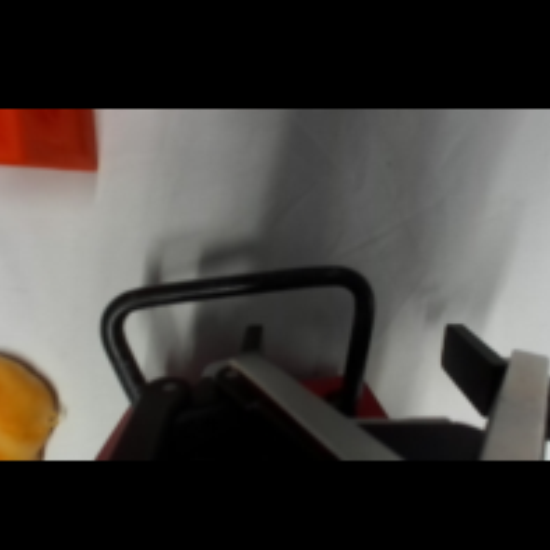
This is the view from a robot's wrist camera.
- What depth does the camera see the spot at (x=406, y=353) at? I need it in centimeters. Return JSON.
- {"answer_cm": 18.2}
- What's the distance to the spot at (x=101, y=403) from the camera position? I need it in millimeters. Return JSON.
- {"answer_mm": 178}
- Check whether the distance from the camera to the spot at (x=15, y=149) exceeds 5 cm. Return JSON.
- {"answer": true}
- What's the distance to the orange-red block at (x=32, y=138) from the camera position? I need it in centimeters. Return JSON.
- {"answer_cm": 10.9}
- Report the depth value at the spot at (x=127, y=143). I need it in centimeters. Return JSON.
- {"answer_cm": 15.2}
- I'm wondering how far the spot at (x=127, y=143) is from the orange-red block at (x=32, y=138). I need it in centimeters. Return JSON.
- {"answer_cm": 4.6}
